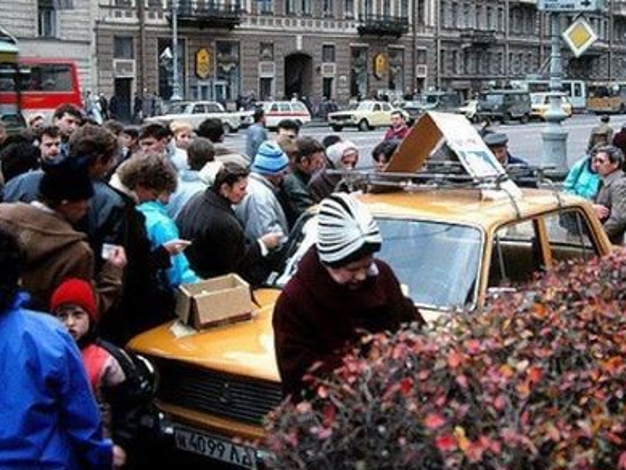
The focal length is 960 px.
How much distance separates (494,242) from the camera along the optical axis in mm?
5513

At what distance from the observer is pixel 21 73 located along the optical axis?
27.3m

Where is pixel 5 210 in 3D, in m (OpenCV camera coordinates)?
(-1.48, -0.12, 4.81)

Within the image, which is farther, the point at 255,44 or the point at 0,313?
the point at 255,44

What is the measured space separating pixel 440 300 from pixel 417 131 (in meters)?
2.16

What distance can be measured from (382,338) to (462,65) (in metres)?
70.6

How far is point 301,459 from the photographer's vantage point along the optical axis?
8.32ft

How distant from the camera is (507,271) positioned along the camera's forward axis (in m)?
5.69

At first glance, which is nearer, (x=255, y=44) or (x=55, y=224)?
(x=55, y=224)

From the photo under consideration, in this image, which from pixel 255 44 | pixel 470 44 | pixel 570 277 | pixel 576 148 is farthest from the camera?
pixel 470 44

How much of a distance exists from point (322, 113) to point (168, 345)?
1973 inches

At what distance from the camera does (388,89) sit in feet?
212

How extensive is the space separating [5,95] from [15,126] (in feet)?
5.67

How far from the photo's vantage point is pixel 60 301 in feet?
14.1

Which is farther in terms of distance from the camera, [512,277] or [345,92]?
[345,92]

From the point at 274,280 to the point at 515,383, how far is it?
150 inches

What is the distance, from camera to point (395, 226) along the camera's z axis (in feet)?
19.0

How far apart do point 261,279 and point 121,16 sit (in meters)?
44.6

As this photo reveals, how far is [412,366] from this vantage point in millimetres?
2911

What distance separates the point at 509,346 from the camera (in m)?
3.15

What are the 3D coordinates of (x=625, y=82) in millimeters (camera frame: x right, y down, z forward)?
(23121, -11257, 69318)

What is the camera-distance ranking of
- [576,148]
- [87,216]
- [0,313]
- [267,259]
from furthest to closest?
1. [576,148]
2. [267,259]
3. [87,216]
4. [0,313]

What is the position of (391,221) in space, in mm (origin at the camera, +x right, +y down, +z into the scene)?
(479, -83, 5835)
